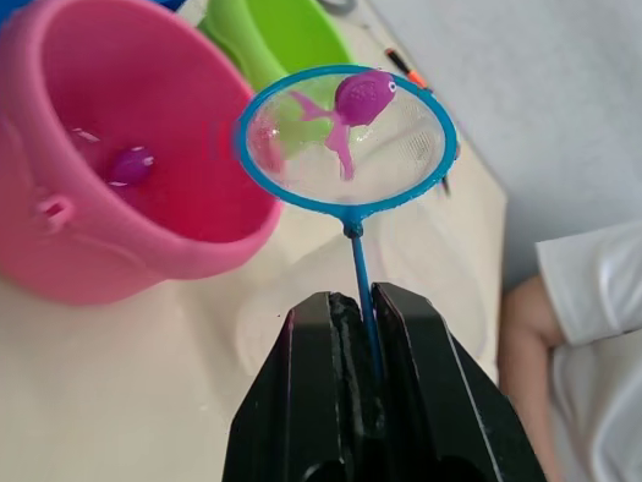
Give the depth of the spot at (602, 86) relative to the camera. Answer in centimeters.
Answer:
67.6 cm.
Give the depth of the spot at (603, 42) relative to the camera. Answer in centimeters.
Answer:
63.8 cm.
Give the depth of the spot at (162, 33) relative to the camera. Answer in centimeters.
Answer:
19.7 cm.
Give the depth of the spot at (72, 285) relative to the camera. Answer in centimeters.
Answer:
19.6 cm.
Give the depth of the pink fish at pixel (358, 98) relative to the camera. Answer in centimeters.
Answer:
17.6 cm.
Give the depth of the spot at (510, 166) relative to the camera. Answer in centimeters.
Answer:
79.3 cm.
